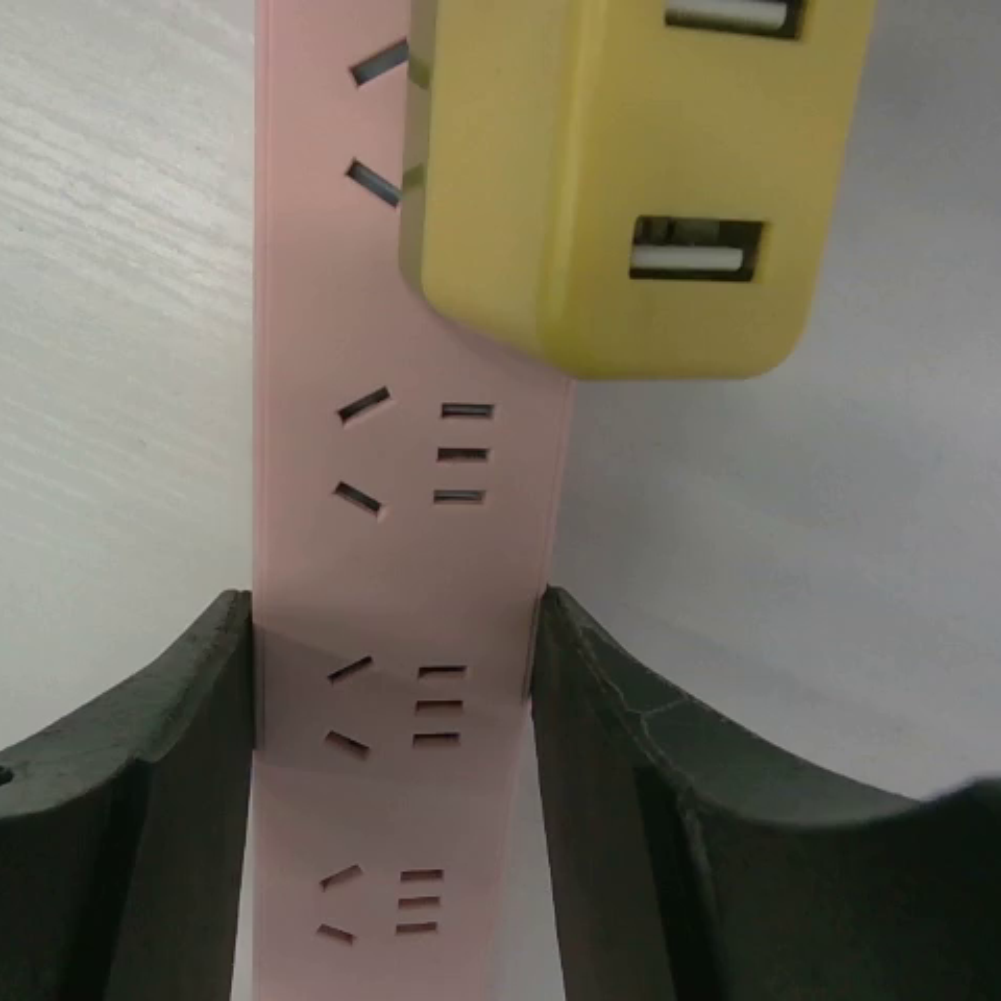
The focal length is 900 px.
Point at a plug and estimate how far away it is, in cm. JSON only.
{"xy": [628, 124], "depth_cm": 6.8}
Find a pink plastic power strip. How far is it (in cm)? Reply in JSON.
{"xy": [413, 422], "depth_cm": 12.2}
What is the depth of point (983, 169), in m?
0.136
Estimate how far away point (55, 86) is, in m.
0.136
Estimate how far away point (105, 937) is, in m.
0.067
